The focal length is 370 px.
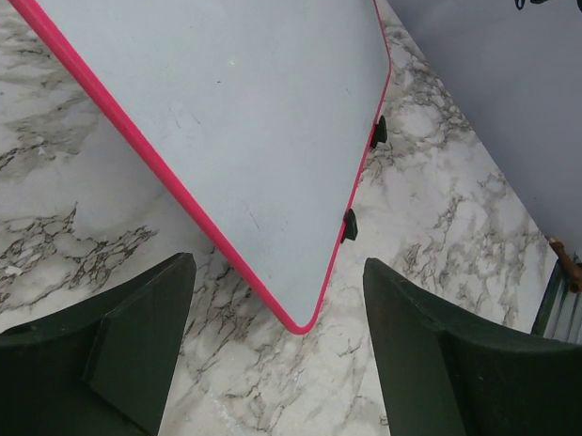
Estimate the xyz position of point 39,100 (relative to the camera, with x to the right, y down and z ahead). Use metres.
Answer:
(-0.186, -0.087, 0.270)

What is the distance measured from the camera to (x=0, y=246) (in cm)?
22.7

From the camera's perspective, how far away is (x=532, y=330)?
0.51 m

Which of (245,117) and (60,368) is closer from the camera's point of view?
(60,368)

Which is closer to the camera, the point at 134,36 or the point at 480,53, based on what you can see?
the point at 134,36

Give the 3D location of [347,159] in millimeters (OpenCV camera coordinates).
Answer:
(55, -57, 362)

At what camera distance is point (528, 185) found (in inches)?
25.21

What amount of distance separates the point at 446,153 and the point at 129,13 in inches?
19.58

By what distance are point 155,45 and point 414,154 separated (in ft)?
1.34

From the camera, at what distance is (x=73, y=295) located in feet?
0.78

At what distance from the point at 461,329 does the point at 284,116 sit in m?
0.21

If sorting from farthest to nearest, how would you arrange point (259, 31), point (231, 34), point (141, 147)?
point (259, 31) > point (231, 34) > point (141, 147)

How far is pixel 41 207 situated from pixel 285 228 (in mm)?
166

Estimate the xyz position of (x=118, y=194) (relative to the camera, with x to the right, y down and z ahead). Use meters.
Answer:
(-0.130, -0.017, 0.277)

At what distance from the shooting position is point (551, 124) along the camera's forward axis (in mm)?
579

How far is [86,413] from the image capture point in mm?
75

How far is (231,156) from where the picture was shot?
210 millimetres

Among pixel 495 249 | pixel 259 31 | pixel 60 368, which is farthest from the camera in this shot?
pixel 495 249

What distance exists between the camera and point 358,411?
32.1 centimetres

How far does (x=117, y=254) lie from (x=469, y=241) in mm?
443

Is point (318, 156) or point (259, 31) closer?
point (259, 31)

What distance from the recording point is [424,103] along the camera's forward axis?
570 mm

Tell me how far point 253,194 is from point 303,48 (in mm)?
144
